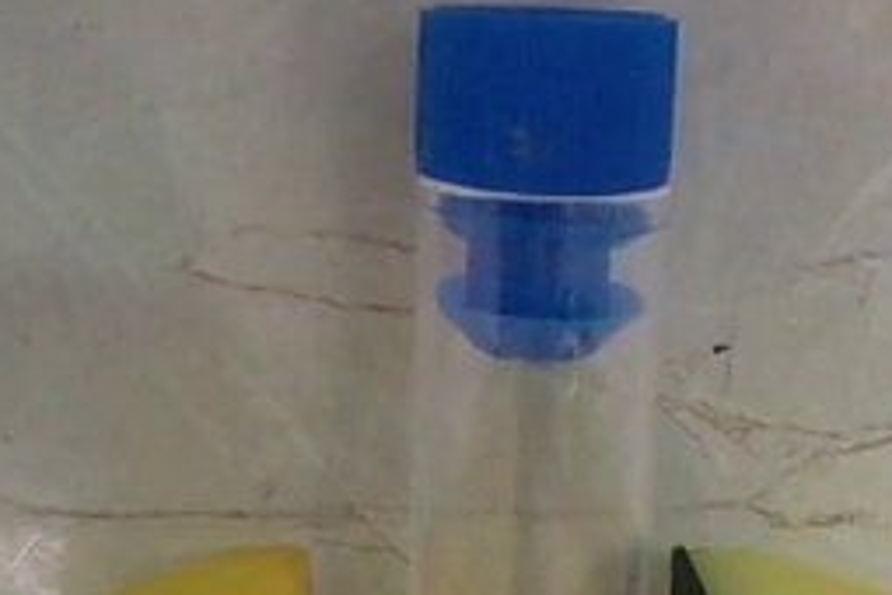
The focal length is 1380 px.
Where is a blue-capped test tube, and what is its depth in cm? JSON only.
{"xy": [547, 103], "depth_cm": 8.1}
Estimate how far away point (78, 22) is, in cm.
9.0
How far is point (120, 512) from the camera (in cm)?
9.3
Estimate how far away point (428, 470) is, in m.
0.092
